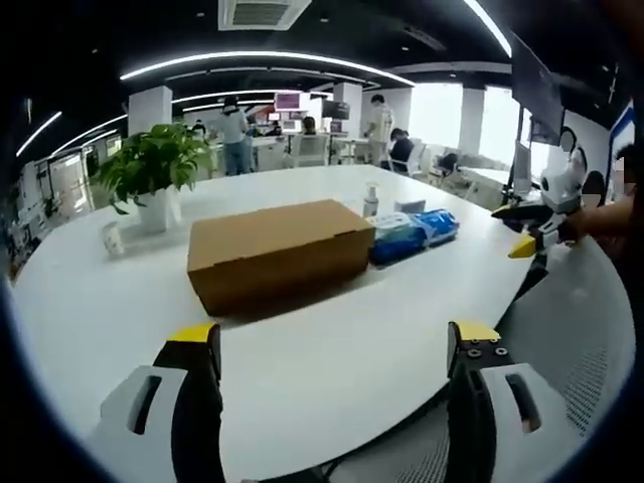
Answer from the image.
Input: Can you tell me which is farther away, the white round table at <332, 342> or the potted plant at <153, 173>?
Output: potted plant
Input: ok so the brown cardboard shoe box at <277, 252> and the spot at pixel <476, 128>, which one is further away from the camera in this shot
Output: spot at pixel <476, 128>
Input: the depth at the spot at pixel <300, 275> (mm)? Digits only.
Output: 319
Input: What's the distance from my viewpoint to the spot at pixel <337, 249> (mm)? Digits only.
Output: 331
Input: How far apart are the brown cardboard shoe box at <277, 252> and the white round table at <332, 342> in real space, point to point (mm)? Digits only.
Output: 142
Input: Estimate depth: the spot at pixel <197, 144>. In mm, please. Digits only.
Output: 506
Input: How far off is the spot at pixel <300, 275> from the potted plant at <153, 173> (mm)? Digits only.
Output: 462
